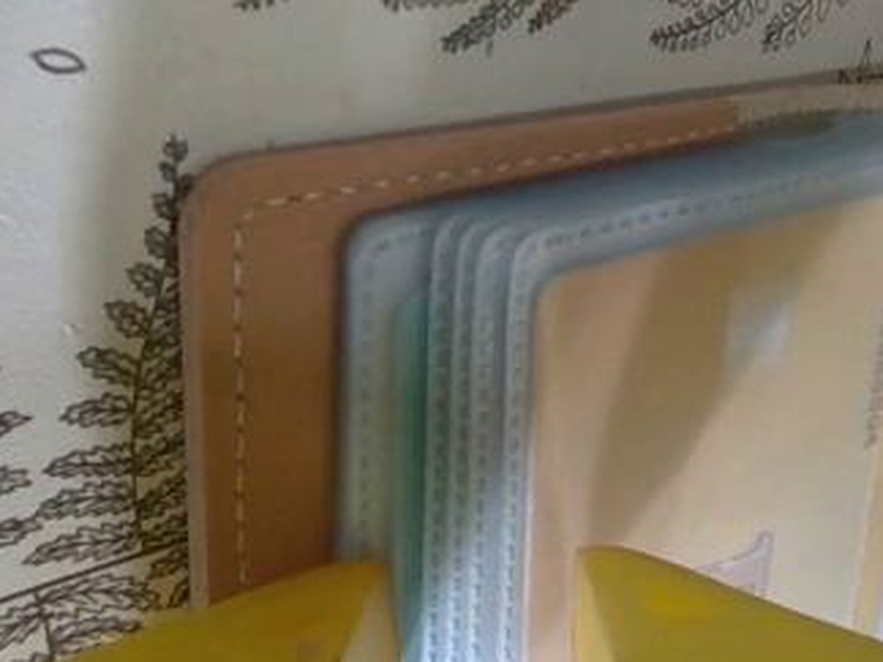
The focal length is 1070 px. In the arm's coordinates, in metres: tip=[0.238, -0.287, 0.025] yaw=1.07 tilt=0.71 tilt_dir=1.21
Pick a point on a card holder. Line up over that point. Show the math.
Card holder: at (273, 382)
Going straight down, the gripper lands at: (479, 605)
Offset right in the picture ≈ -0.013 m
Offset up in the picture ≈ 0.025 m
Picture right, in the arm's axes = (cos(yaw), sin(yaw)) = (cos(1.07), sin(1.07)) = (0.480, 0.877)
Picture up, in the arm's axes = (-sin(yaw), cos(yaw)) = (-0.877, 0.480)
Move = offset right · picture right + offset up · picture up = -0.013 · (0.480, 0.877) + 0.025 · (-0.877, 0.480) = (-0.028, 0.001) m
Target = tip + move = (0.238, -0.287) + (-0.028, 0.001) = (0.210, -0.286) m
Length of the move = √((-0.028)² + 0.001²) = 0.028 m
Lined up already (within 0.02 m)? 0.028 ≥ 0.02, so no
